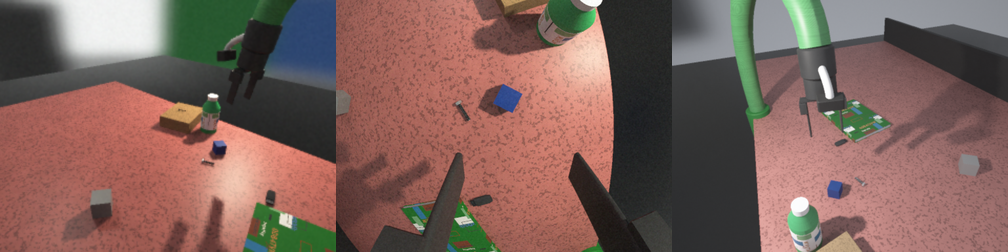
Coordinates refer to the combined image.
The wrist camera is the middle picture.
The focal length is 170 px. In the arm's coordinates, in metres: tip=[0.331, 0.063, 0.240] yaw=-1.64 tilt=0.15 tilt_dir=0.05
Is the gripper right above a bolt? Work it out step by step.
Bolt: at (462, 110)
Going straight down, the gripper lands at: (509, 115)
Offset right in the image: about -0.070 m
Offset up in the image: about 0.008 m
Image right, in the arm's axes = (cos(yaw), sin(yaw)) = (cos(-1.64), sin(-1.64)) = (-0.069, -0.998)
Image up, in the arm's axes = (-sin(yaw), cos(yaw)) = (0.998, -0.069)
Move = offset right * image right + offset up * image up = -0.070 * (-0.069, -0.998) + 0.008 * (0.998, -0.069) = (0.013, 0.069) m
Goal = tip + move = (0.331, 0.063) + (0.013, 0.069) = (0.344, 0.132) m
Length of the move = sqrt(0.013^2 + 0.069^2) = 0.070 m
Lined up (within 0.02 m)? 0.070 >= 0.02, so no
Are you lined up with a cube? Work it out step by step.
Cube: at (507, 98)
Going straight down, the gripper lands at: (509, 115)
Offset right in the image: about -0.004 m
Offset up in the image: about 0.029 m
Image right, in the arm's axes = (cos(yaw), sin(yaw)) = (cos(-1.64), sin(-1.64)) = (-0.069, -0.998)
Image up, in the arm's axes = (-sin(yaw), cos(yaw)) = (0.998, -0.069)
Move = offset right * image right + offset up * image up = -0.004 * (-0.069, -0.998) + 0.029 * (0.998, -0.069) = (0.029, 0.002) m
Goal = tip + move = (0.331, 0.063) + (0.029, 0.002) = (0.360, 0.065) m
Length of the move = sqrt(0.029^2 + 0.002^2) = 0.029 m
Lined up (within 0.02 m)? 0.029 >= 0.02, so no
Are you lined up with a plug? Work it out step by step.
Plug: at (481, 200)
Going straight down, the gripper lands at: (509, 115)
Offset right in the image: about -0.045 m
Offset up in the image: about -0.154 m
Image right, in the arm's axes = (cos(yaw), sin(yaw)) = (cos(-1.64), sin(-1.64)) = (-0.069, -0.998)
Image up, in the arm's axes = (-sin(yaw), cos(yaw)) = (0.998, -0.069)
Move = offset right * image right + offset up * image up = -0.045 * (-0.069, -0.998) + (-0.154) * (0.998, -0.069) = (-0.151, 0.056) m
Goal = tip + move = (0.331, 0.063) + (-0.151, 0.056) = (0.180, 0.119) m
Length of the move = sqrt((-0.151)^2 + 0.056^2) = 0.161 m
Lined up (within 0.02 m)? 0.161 >= 0.02, so no
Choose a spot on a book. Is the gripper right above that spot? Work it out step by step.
Book: at (461, 230)
Going straight down, the gripper lands at: (509, 115)
Offset right in the image: about -0.091 m
Offset up in the image: about -0.243 m
Image right, in the arm's axes = (cos(yaw), sin(yaw)) = (cos(-1.64), sin(-1.64)) = (-0.069, -0.998)
Image up, in the arm's axes = (-sin(yaw), cos(yaw)) = (0.998, -0.069)
Move = offset right * image right + offset up * image up = -0.091 * (-0.069, -0.998) + (-0.243) * (0.998, -0.069) = (-0.236, 0.108) m
Goal = tip + move = (0.331, 0.063) + (-0.236, 0.108) = (0.095, 0.171) m
Length of the move = sqrt((-0.236)^2 + 0.108^2) = 0.260 m
Lined up (within 0.02 m)? 0.260 >= 0.02, so no
